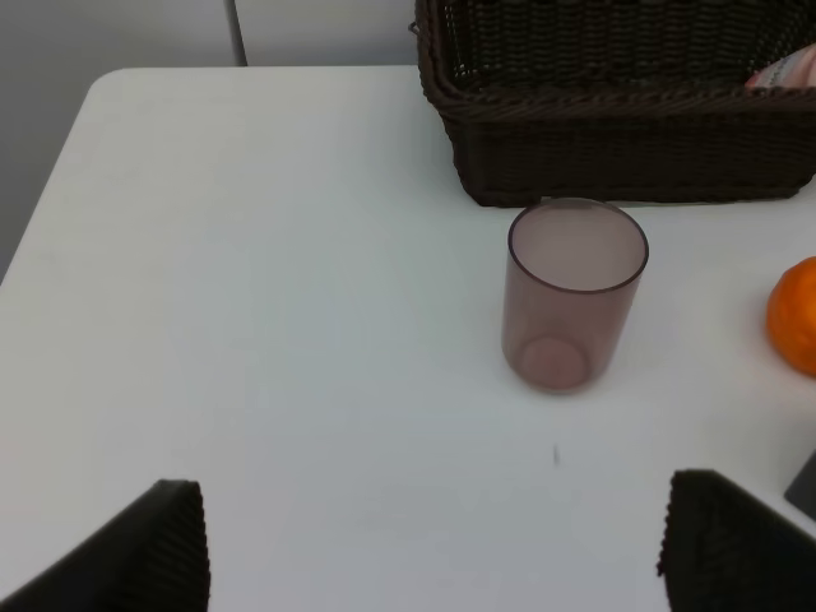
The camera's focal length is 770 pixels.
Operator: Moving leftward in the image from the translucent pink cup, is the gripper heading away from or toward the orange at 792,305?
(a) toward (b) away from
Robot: (b) away from
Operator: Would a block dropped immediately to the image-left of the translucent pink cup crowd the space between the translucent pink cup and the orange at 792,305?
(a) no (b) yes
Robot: (a) no
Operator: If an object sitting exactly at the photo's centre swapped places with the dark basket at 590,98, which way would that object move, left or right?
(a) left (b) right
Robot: (b) right
